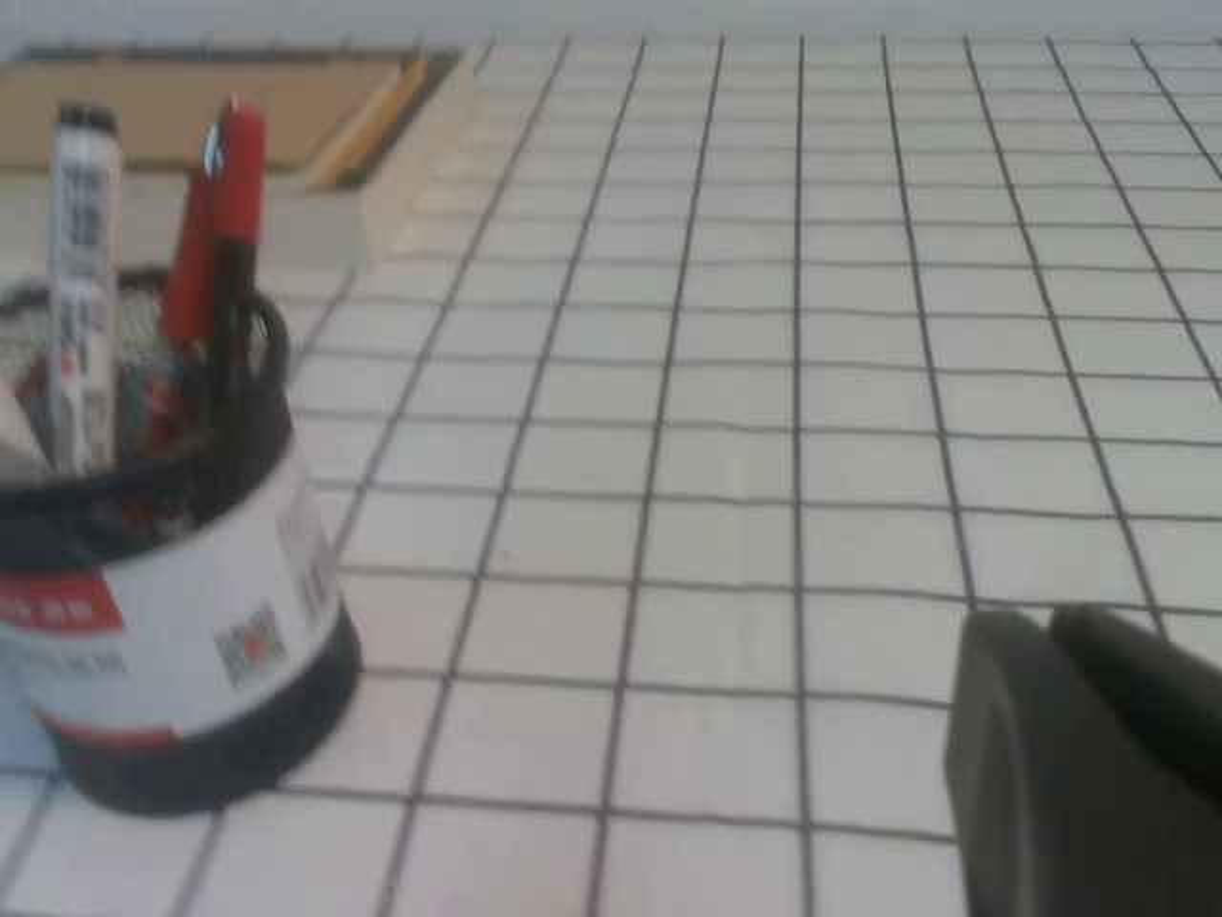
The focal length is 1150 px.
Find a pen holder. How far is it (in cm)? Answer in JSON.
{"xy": [180, 635], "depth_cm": 25.8}
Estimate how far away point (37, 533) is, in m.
0.233
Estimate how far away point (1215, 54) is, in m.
0.652
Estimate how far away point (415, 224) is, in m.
0.536
